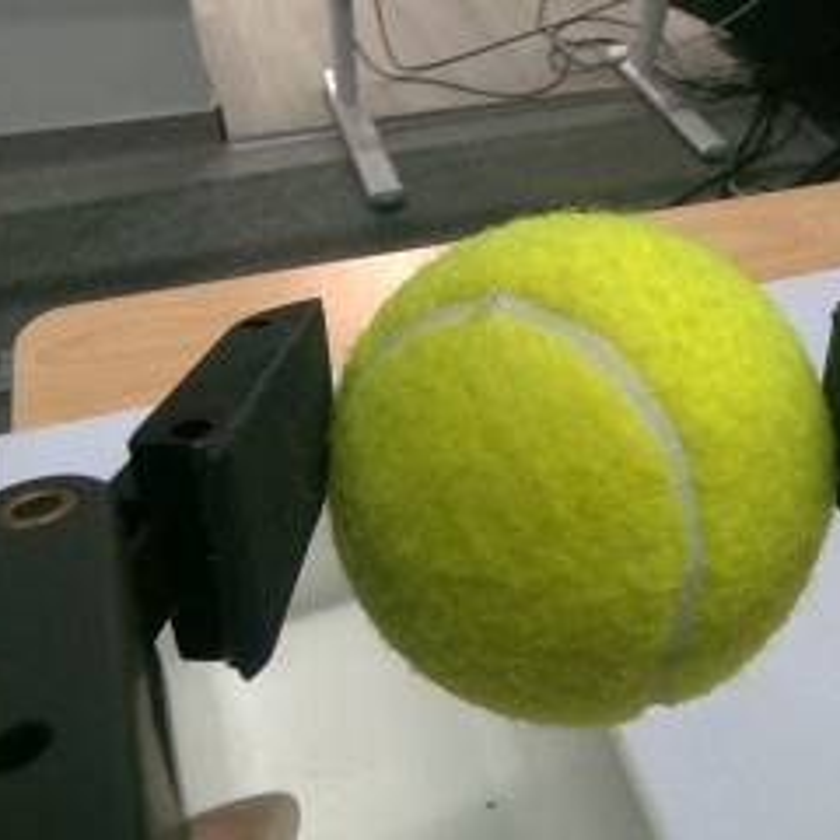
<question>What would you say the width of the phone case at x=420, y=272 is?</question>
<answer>I'd need a view that shows the phone case, and this one doesn't.</answer>
